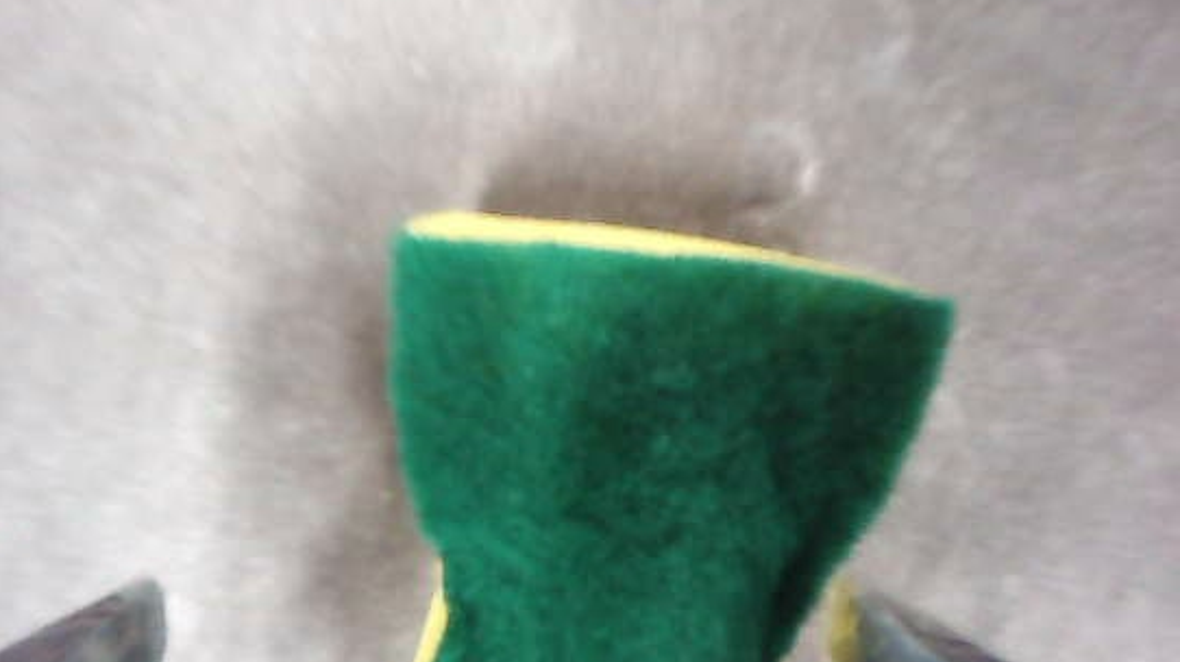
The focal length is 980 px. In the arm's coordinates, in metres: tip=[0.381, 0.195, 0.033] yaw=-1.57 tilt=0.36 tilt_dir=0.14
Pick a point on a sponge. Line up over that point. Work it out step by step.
Sponge: at (647, 552)
Going straight down, the gripper lands at: (499, 604)
Offset right in the image ≈ 0.018 m
Offset up in the image ≈ 0.010 m
Image right, in the arm's axes = (cos(yaw), sin(yaw)) = (cos(-1.57), sin(-1.57)) = (0.001, -1.000)
Image up, in the arm's axes = (-sin(yaw), cos(yaw)) = (1.000, 0.001)
Move = offset right · image right + offset up · image up = 0.018 · (0.001, -1.000) + 0.010 · (1.000, 0.001) = (0.010, -0.018) m
Target = tip + move = (0.381, 0.195) + (0.010, -0.018) = (0.391, 0.177) m
Distance to move = √(0.010² + (-0.018)²) = 0.021 m
Already lined up (within 0.02 m)? 0.021 ≥ 0.02, so no
